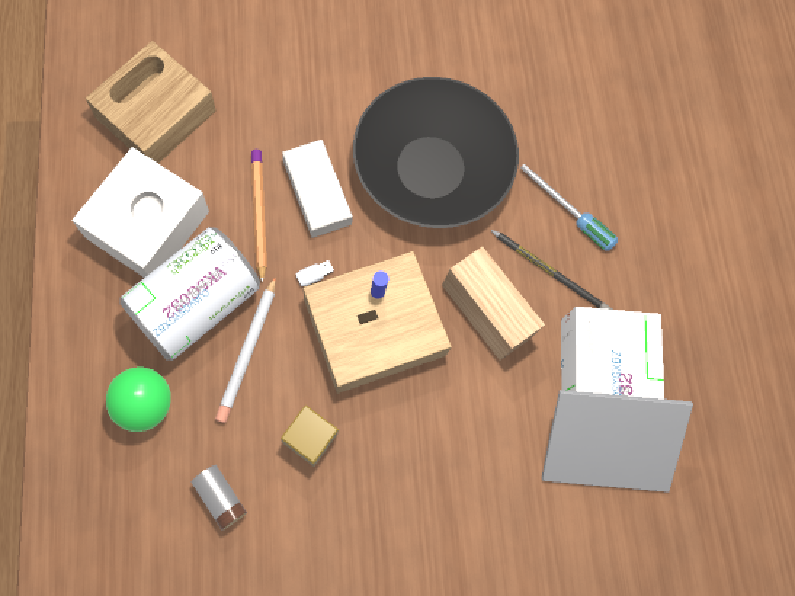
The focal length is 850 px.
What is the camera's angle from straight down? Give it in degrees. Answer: 16
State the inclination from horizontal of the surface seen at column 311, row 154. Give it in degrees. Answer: 0
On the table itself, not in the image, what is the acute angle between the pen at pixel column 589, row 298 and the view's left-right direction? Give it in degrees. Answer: 36
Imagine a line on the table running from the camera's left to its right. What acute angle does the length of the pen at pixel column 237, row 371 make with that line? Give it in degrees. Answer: 72
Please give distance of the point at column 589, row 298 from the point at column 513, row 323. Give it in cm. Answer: 10.4
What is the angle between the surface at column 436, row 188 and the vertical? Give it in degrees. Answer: 90
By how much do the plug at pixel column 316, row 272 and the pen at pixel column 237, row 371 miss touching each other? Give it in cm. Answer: 2.0
